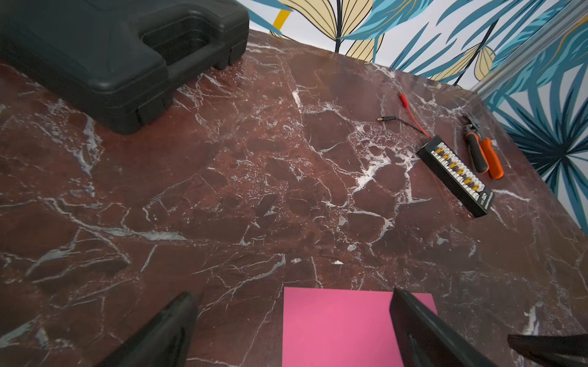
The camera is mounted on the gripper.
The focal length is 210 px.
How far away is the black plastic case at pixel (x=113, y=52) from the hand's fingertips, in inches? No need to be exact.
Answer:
Looks like 10 in.
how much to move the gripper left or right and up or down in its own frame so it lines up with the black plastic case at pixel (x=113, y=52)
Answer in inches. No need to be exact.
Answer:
The sideways and vertical offset from the gripper's axis to the black plastic case at pixel (x=113, y=52) is 6 in left and 4 in up.
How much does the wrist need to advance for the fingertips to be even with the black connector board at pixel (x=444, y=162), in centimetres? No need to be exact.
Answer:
Estimated 28 cm.
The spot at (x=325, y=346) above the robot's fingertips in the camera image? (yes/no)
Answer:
No.
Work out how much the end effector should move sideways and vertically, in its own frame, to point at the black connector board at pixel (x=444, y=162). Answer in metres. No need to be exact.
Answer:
Move the gripper 0.27 m right and 0.05 m down.
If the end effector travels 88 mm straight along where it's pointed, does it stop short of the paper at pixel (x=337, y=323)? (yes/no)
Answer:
no
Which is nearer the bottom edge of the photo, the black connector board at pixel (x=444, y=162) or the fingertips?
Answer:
The fingertips are closer to the bottom edge than the black connector board at pixel (x=444, y=162).
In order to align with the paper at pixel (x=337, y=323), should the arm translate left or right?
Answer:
right
